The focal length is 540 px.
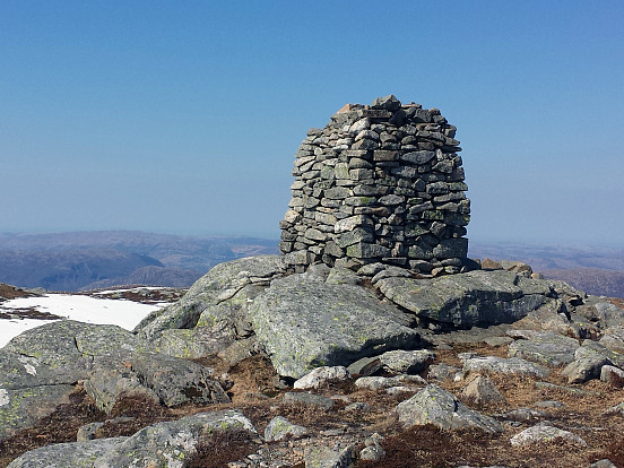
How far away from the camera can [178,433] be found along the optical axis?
958cm

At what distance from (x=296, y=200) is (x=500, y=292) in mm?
9369

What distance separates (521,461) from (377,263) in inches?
475

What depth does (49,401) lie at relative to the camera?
533 inches

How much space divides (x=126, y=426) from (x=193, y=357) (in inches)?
232

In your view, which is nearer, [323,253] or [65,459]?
[65,459]

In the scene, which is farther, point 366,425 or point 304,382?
point 304,382

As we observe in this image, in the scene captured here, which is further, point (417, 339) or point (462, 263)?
point (462, 263)

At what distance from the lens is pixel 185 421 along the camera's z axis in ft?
33.2

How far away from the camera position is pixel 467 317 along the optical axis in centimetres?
1879

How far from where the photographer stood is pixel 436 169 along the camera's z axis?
21629 mm

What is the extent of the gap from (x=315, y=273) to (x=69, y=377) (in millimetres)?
9649

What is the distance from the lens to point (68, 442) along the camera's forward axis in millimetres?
11146

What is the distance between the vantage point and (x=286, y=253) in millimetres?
24599

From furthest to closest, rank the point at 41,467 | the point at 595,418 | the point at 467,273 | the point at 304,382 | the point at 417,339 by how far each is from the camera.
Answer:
the point at 467,273
the point at 417,339
the point at 304,382
the point at 595,418
the point at 41,467

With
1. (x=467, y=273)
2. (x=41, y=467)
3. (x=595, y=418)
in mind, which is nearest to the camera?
(x=41, y=467)

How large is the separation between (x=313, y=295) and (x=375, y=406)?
6.09 meters

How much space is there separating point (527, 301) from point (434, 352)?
5.46 metres

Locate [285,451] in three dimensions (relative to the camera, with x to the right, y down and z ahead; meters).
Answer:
(-0.48, 3.69, 9.32)

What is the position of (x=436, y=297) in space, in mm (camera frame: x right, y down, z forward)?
(4100, 2114, 18576)

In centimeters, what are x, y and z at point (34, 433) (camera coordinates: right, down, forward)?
(-661, 476, 1240)

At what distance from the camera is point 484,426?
10.3m

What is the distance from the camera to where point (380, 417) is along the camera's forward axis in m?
11.3
